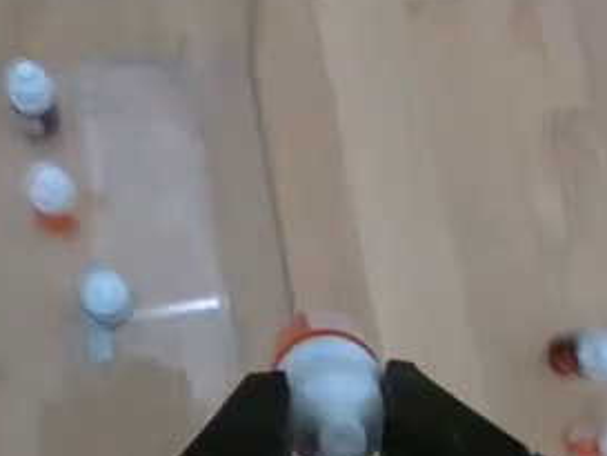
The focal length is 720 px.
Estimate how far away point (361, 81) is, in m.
0.352
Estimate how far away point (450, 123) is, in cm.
35.7
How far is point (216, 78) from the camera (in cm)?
33.9
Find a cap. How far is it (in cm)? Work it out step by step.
Location: (27, 83)
Endpoints: (31, 61), (31, 116)
Span in the image = 116 − 61 = 55 px
Actual span ≈ 2.2 cm
Depth = focal length × actual span ÷ span in the image = 720 × 2.2 ÷ 55 = 28.8 cm
